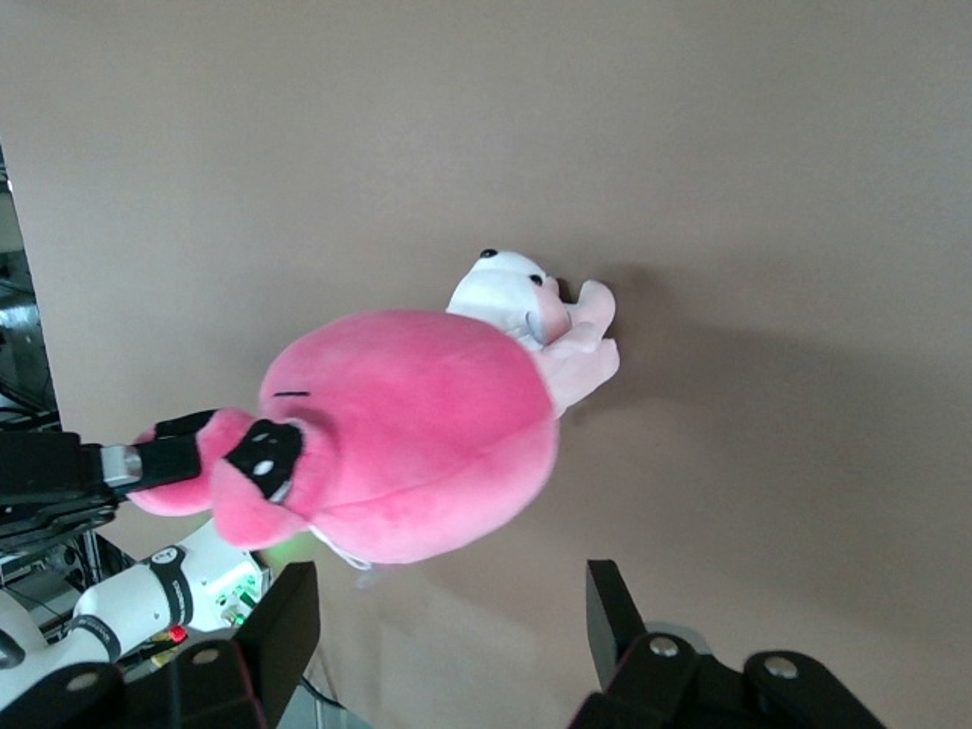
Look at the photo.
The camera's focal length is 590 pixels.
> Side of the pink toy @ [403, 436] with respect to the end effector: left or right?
left
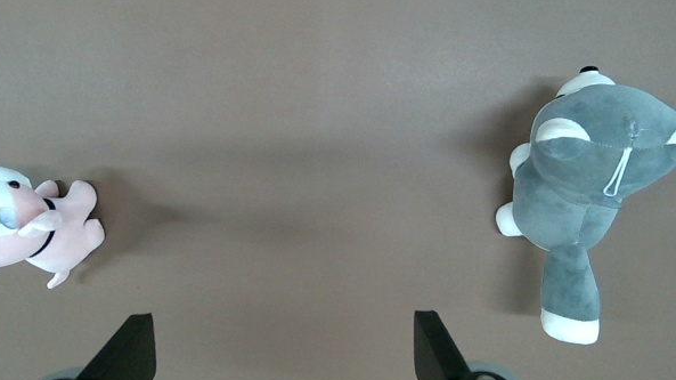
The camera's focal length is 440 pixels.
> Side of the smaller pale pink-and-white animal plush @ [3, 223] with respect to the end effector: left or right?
left
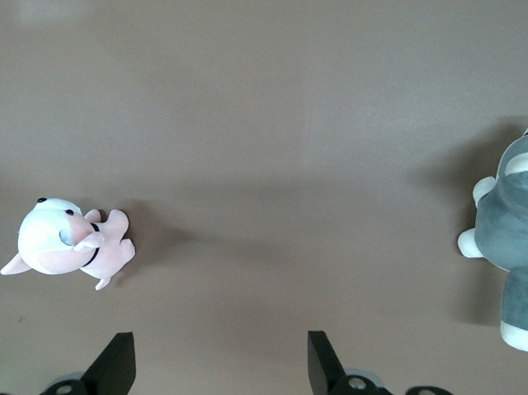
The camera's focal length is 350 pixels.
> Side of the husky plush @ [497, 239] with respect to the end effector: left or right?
right
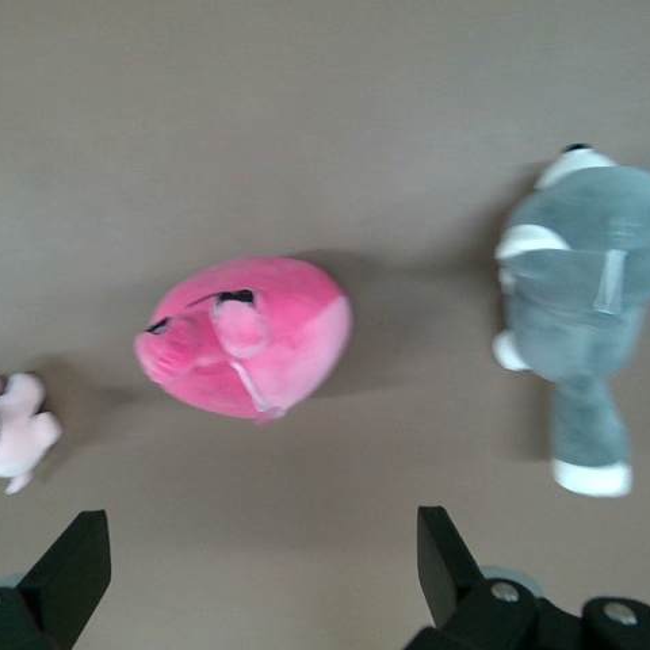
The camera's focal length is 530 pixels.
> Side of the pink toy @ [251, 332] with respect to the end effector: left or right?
left
